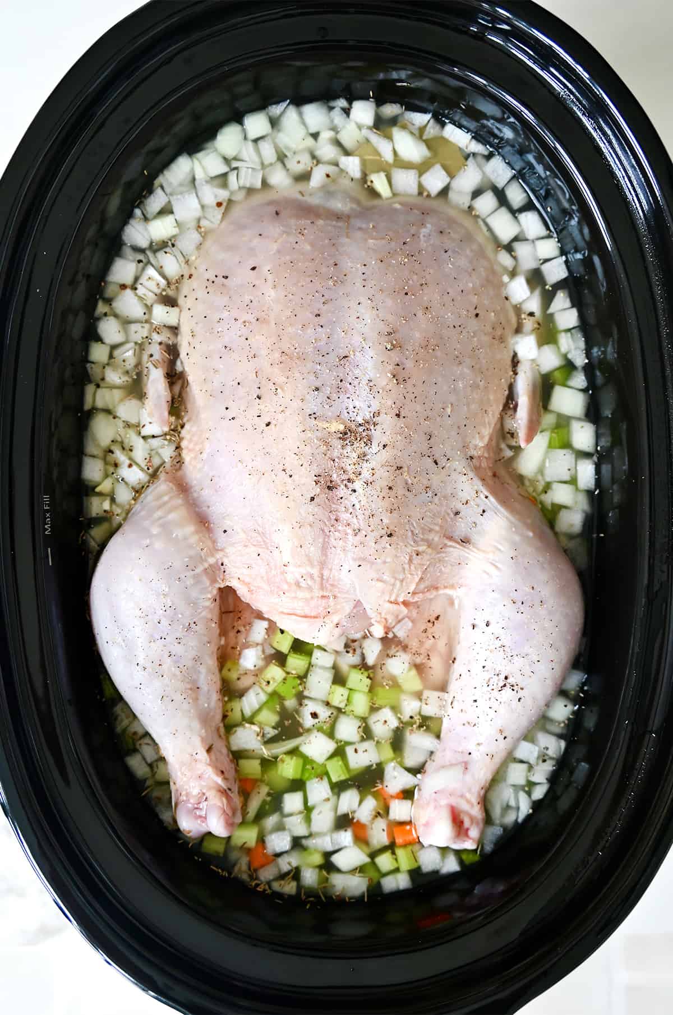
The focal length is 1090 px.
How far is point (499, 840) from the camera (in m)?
0.440
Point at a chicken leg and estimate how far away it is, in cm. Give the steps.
Pixel: (170, 646)
Opposite edges: (145, 491), (203, 833)
Apparent size = √((203 - 145)² + (833 - 491)²) = 347 px
Real size ≈ 12.8 cm
Depth = focal length · real size / apparent size = 1090 · 12.8 / 347 = 40.2 cm
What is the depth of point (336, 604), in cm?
40.0
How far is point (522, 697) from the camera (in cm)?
40.5
